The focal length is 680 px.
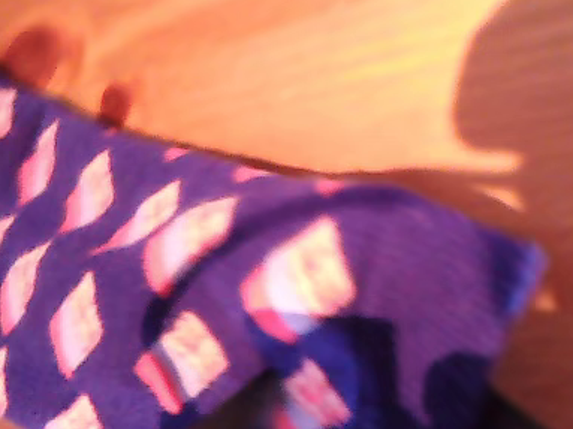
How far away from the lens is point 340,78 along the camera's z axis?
14.3cm

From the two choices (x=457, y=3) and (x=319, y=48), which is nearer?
(x=457, y=3)

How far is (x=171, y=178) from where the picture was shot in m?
0.158

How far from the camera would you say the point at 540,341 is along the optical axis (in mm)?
121

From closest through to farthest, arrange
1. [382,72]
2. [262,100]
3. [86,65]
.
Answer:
1. [382,72]
2. [262,100]
3. [86,65]

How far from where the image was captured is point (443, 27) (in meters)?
0.127

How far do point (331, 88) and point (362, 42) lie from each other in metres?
0.012

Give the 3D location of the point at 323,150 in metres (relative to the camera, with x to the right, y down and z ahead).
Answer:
(0.008, -0.014, 0.148)

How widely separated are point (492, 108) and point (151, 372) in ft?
0.285

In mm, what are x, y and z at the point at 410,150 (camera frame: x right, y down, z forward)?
(25, -13, 134)

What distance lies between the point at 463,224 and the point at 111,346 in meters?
0.083

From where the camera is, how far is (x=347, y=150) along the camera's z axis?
14.4 centimetres

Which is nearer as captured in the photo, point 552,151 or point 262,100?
point 552,151

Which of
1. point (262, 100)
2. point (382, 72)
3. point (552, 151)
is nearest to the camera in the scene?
point (552, 151)

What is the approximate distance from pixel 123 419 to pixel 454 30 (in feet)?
0.343

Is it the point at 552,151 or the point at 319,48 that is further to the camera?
the point at 319,48

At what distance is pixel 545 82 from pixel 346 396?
0.211 feet

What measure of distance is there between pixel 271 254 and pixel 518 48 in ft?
0.188

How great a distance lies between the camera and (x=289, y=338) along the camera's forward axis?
0.399 feet

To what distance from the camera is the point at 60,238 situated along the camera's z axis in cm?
17.8

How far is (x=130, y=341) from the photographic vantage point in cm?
14.9

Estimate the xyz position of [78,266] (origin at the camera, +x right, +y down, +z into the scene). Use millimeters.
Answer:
(-49, 13, 166)

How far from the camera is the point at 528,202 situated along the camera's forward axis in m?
0.119
